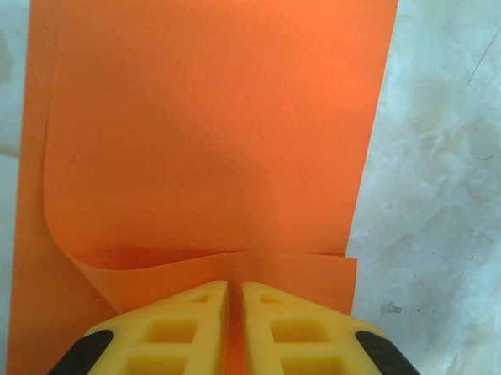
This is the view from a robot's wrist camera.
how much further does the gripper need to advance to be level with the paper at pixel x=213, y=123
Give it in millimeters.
11 millimeters.

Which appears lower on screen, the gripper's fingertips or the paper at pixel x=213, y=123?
The gripper's fingertips.

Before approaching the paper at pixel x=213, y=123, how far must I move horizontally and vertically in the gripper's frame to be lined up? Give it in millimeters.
Left: 6 millimeters, up: 47 millimeters.

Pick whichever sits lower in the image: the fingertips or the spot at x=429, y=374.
The spot at x=429, y=374.

